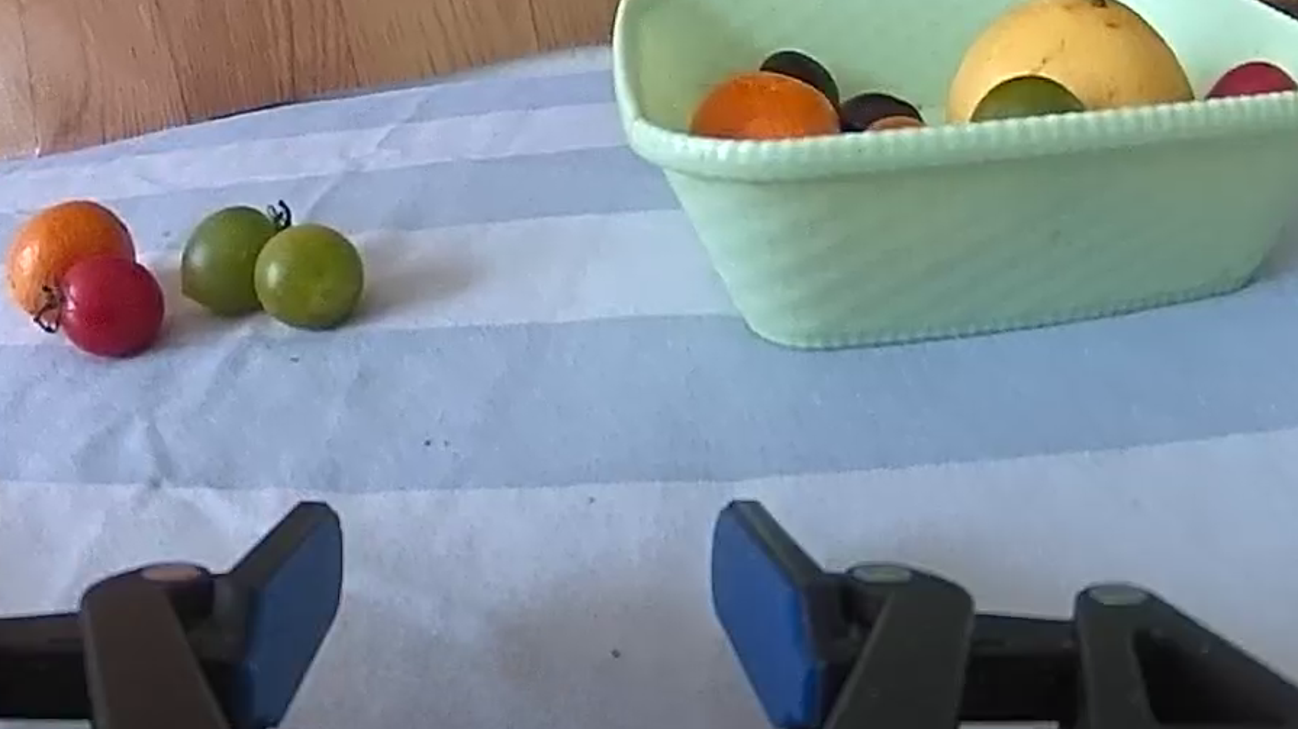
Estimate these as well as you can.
[request] Would sliding the red tomato at (108, 310) a little rightward in the image bring it nearer to the green tomato at (309, 271)?
[reply] Yes
[request] If the green tomato at (309, 271) started tipping sideways toward the yellow fruit at (1098, 48), which side of the green tomato at (309, 271), left or right as the camera sees it, would need a brace?
[reply] Right
[request] From which side should air be blown at the basket at (928, 232) to move it toward the photo's middle, left or right?
[reply] Right
[request] If this picture were rotated 180 degrees, would the red tomato at (108, 310) end up to the right or left of the yellow fruit at (1098, 48)?
[reply] Right
